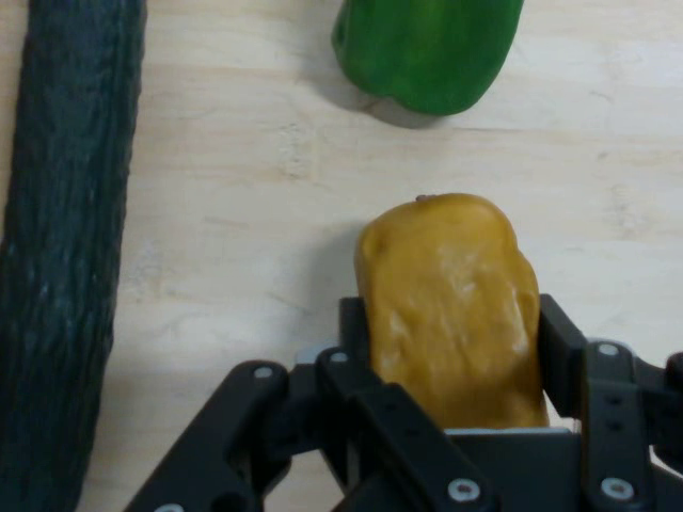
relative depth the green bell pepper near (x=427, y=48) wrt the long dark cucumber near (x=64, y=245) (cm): 4
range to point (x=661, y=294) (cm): 25
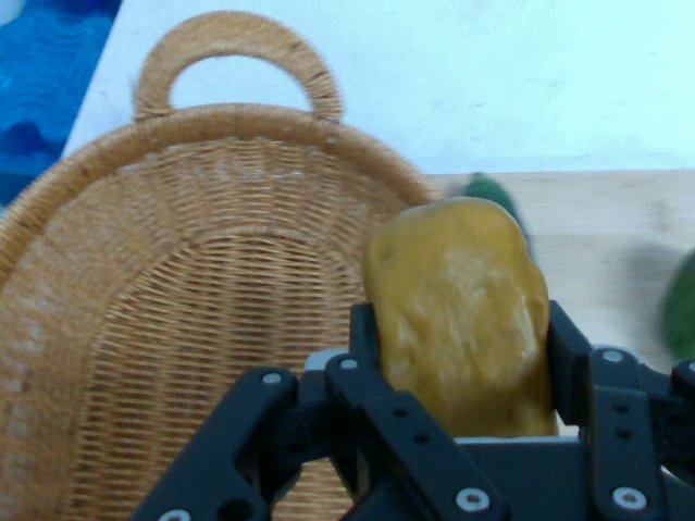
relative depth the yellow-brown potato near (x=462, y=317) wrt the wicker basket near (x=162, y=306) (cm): -22
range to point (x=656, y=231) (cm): 42
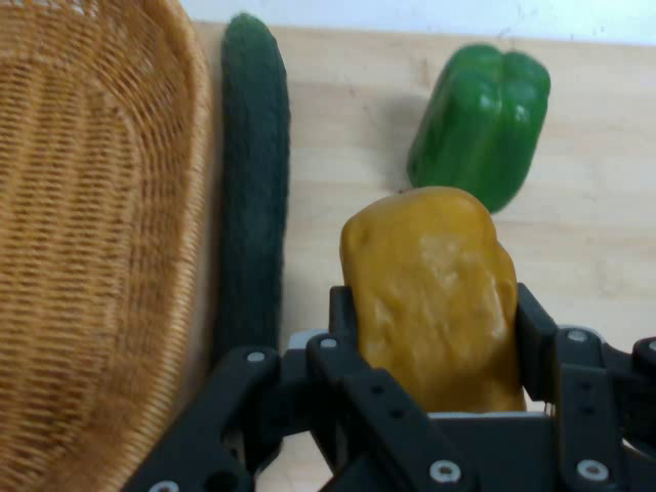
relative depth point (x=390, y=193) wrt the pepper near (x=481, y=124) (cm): 7
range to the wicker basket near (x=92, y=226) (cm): 34
